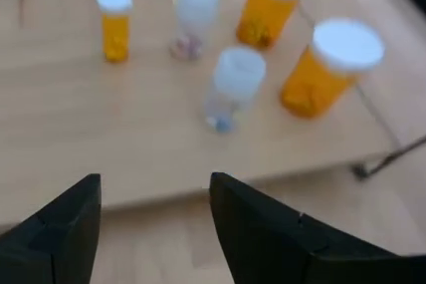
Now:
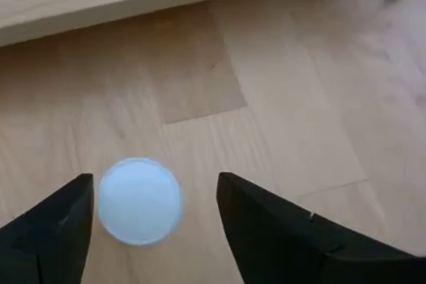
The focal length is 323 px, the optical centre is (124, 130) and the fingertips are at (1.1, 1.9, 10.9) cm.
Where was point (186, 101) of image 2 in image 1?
[212, 252]
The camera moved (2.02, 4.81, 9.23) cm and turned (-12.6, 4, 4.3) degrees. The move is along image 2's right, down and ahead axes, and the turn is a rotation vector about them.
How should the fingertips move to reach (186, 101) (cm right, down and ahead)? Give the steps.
Same point in image 1: (212, 252)
Lens distortion: small
With the camera's turn undone = (212, 252) rotated by (12.6, -4, -4.3) degrees = (190, 169)
Parallax in y = 169 - 101 = 68 px
Pixels from centre = 169 - 130 = 39 px
Depth = (focal length * move down - pixels from centre * move ahead) / parallax = (323 * 4.81 - 39 * 9.23) / 68 = (1553.63 - 359.97) / 68 = 1193.66 / 68 = 17.6 cm
Right of the camera = (x - centre x) * depth / focal length = (186 - 124) * 17.6 / 323 = 3.4 cm
Down from the camera = (y - centre y) * depth / focal length = (101 - 130) * 17.6 / 323 = -1.6 cm
From the fingertips = (right, down, depth) - fingertips = (3.4, -1.6, 17.6) - (1.1, 1.9, 10.9) = (2.3, -3.5, 6.7) cm
Between the fingers? no
